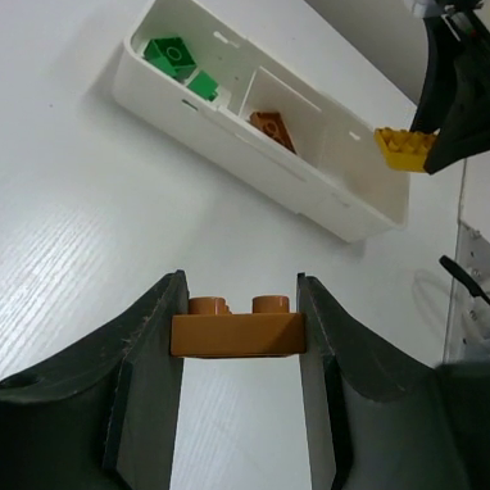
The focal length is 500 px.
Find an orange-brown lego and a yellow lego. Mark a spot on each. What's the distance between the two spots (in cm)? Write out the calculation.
Orange-brown lego: at (211, 332), depth ~ 12.5 cm
Yellow lego: at (404, 148), depth ~ 42.3 cm
Offset in the image plane ~ 16.0 cm
Depth offset = 42.3 - 12.5 = 29.8 cm
Total distance = sqrt(offset in the image plane**2 + depth offset**2) = sqrt(16.0**2 + 29.8**2) = 33.8 cm
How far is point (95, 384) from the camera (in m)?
0.071
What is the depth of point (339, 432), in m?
0.070
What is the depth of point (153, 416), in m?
0.099
